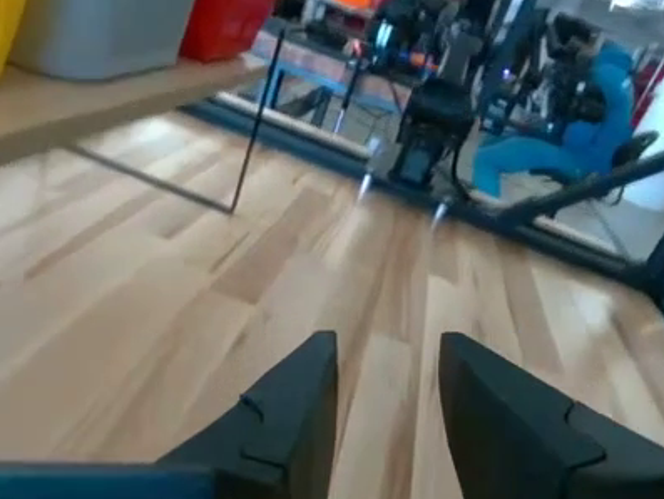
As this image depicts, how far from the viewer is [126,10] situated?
0.850 ft

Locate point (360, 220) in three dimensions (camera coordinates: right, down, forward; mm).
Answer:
(33, -33, 631)

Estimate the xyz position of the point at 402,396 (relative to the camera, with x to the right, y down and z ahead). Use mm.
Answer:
(49, 102, 371)

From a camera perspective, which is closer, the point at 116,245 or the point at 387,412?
the point at 387,412

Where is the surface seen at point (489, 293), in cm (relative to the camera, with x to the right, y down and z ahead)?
(16.6, 4.7, 56.6)

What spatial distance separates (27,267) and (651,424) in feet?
1.633

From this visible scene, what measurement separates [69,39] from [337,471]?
0.826 ft

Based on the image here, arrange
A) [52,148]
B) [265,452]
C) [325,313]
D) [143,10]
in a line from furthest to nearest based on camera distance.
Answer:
[325,313] → [143,10] → [52,148] → [265,452]

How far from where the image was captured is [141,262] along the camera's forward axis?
414 mm

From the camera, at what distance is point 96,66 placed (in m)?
0.259

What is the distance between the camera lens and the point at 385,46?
5.700 feet

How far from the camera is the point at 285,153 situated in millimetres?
762

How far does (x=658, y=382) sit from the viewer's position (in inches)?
20.18

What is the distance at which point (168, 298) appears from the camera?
0.385m

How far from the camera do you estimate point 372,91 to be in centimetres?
177.2

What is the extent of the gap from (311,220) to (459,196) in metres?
0.276

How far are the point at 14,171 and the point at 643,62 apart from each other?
154.16 inches

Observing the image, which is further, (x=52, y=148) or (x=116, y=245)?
(x=116, y=245)

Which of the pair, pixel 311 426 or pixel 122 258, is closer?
pixel 311 426

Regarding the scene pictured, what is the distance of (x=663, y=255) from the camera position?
0.727 m

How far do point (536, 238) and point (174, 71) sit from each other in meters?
0.571

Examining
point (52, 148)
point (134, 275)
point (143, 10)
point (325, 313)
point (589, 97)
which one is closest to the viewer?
point (52, 148)

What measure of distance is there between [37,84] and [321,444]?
22.8 cm
